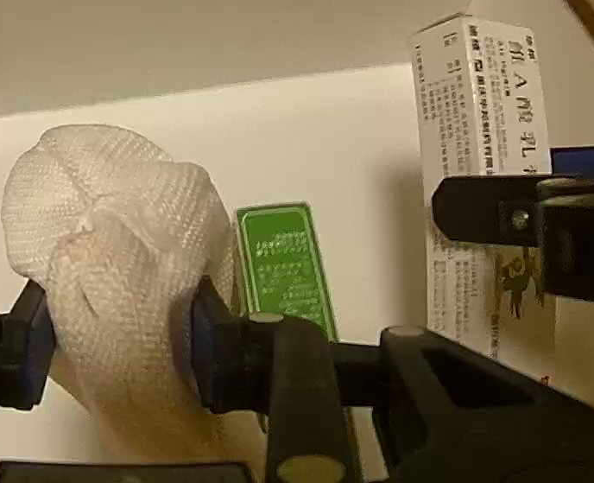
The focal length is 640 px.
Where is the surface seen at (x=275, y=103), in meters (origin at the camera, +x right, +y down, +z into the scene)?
(-0.011, -0.076, 0.352)

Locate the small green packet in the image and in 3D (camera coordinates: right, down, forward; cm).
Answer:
[283, 267], at (-0.5, 1.0, 24.3)

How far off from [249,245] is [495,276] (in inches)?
3.76

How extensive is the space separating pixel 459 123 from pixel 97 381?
131mm

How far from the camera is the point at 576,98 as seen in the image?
0.959 feet

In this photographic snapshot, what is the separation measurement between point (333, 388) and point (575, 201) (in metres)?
0.071

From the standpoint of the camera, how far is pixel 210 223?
14.6 centimetres

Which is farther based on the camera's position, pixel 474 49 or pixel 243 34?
pixel 243 34

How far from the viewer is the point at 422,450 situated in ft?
0.236

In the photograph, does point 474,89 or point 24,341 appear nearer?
point 24,341

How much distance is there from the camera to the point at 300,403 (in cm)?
8.2

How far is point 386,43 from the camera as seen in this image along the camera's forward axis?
1.185 ft

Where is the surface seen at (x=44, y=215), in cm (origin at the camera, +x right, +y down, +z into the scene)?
(-5.6, -0.5, 13.7)

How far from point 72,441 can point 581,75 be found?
0.924 feet

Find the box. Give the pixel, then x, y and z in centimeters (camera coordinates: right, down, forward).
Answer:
(142,34), at (-7.3, -9.9, 29.2)

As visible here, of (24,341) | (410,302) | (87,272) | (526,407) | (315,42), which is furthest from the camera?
(315,42)

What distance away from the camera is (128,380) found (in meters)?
0.126

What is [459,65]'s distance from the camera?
19.3 centimetres

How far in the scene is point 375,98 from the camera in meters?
0.369
